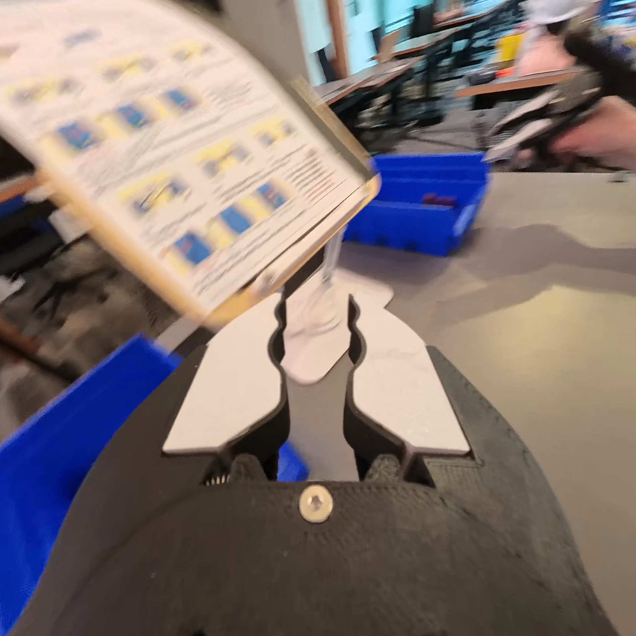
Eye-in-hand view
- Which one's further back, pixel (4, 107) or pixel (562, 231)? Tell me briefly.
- Pixel (562, 231) is further away.
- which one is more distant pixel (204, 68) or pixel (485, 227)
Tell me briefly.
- Pixel (485, 227).
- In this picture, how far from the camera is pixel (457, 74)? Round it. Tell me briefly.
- It's about 196 inches away.
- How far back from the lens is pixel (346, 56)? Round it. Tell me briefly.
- The depth is 141 inches.
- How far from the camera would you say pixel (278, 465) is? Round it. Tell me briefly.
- It's about 11 inches away.
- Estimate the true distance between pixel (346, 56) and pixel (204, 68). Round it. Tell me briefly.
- The distance is about 180 inches.
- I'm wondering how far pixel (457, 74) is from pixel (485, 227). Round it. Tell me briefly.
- ~262 inches
